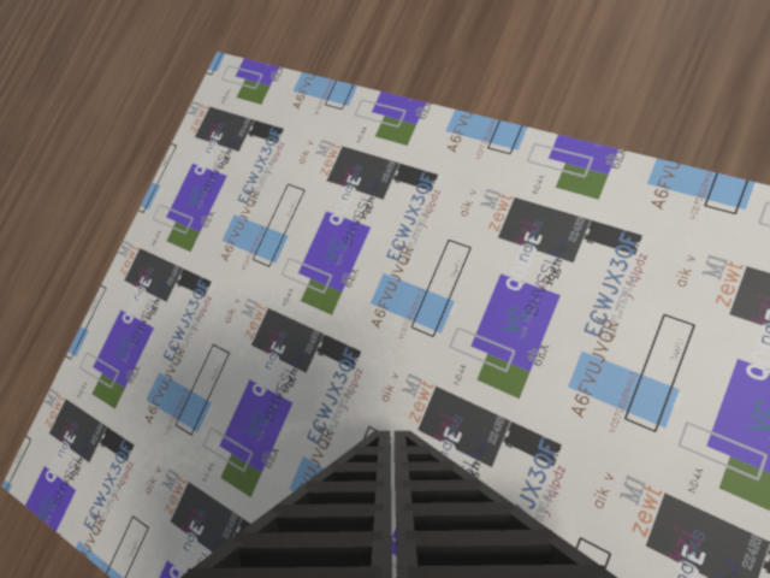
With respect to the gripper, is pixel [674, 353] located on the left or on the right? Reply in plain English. To bring the tool in line with pixel [674, 353], nudge it right.
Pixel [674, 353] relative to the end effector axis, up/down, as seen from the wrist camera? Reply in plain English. To line the gripper up with pixel [674, 353] in its own frame, it must move 20mm up.
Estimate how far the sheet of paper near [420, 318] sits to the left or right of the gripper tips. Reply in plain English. Taken left-right from the claw, the sheet of paper is located 10mm right.
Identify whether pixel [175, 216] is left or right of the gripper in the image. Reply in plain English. The lateral correction needed for pixel [175, 216] is to the left.
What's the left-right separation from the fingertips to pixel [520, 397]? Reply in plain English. Taken left-right from the claw, pixel [520, 397] is located 41mm right.
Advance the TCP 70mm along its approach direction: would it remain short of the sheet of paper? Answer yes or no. No.
